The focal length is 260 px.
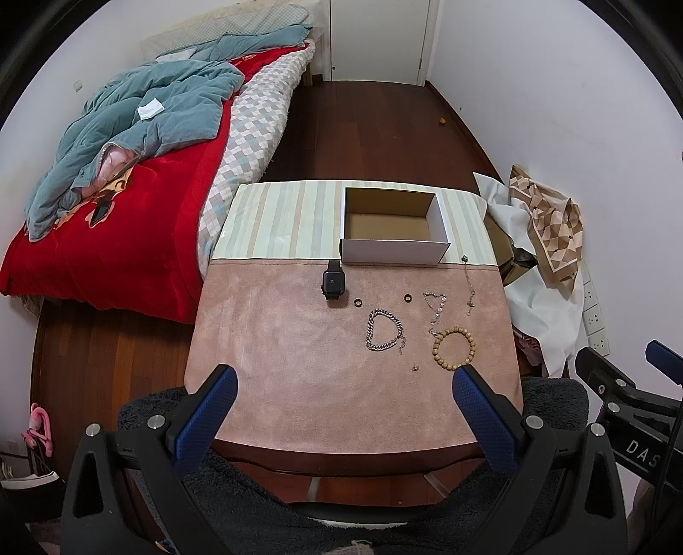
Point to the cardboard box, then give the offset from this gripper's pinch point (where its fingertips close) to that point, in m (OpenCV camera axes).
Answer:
[394,252], offset (0.085, -0.096, 0.298)

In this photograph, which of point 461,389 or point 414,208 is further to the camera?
point 414,208

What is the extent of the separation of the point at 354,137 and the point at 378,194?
113.9cm

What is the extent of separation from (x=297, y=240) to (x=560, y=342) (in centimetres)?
86.3

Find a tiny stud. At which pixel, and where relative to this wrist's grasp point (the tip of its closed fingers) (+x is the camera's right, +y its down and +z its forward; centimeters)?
(415, 366), offset (11.1, 8.4, 25.0)

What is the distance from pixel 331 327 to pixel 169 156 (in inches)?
26.13

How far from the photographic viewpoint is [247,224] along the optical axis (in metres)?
0.497

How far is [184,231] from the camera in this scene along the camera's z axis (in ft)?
1.434

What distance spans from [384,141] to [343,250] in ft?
4.039

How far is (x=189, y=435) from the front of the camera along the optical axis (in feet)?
0.209

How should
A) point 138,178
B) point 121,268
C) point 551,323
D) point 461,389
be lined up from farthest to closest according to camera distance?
point 551,323
point 138,178
point 121,268
point 461,389

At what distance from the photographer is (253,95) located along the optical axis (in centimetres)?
72.0

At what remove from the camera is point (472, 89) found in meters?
1.156

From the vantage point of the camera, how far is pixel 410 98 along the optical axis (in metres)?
1.663

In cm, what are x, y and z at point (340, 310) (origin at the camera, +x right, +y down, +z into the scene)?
(-0.6, 3.4, 42.3)

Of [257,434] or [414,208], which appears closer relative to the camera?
[257,434]

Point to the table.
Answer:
(278,363)

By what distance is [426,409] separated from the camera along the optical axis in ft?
1.165

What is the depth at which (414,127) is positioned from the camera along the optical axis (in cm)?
143.7

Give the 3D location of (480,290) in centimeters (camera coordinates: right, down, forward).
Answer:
(25.7, 0.3, 44.3)
